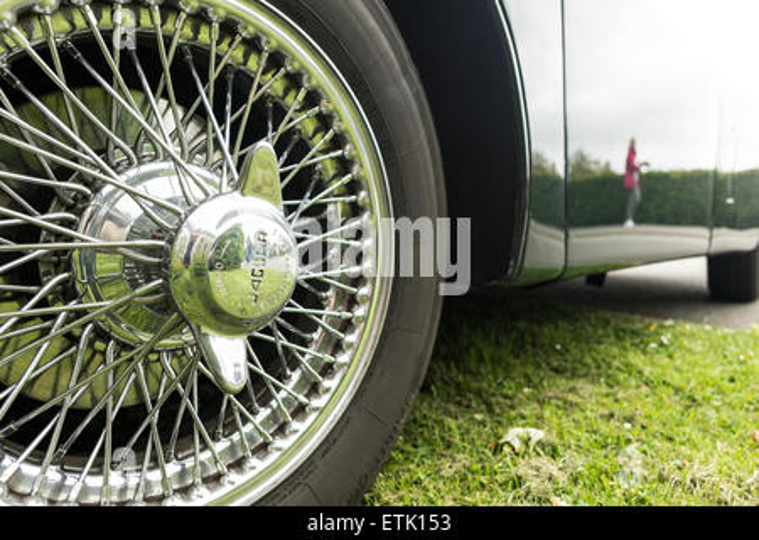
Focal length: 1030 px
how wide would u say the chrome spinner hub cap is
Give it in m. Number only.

0.097

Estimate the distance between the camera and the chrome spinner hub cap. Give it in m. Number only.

0.713

